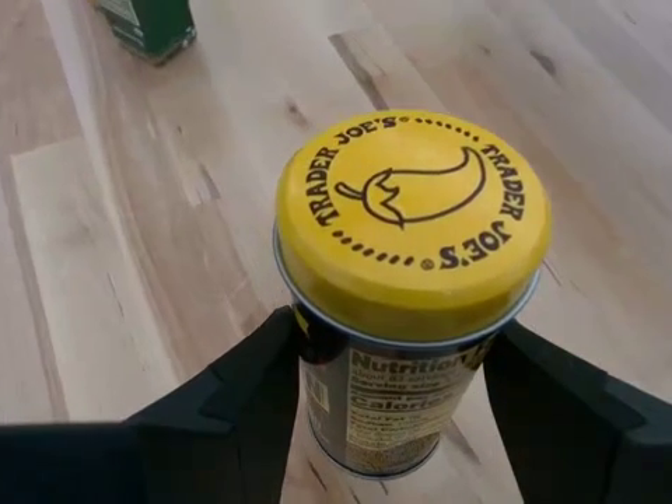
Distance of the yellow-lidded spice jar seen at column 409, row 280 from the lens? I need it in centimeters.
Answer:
about 6.6 centimeters
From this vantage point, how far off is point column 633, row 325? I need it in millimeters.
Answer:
about 241 millimeters
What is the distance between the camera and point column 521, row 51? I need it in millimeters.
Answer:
about 334 millimeters
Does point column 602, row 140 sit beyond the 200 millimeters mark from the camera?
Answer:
yes
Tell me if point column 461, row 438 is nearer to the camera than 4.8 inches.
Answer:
no
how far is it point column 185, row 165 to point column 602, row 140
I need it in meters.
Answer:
about 0.273 meters
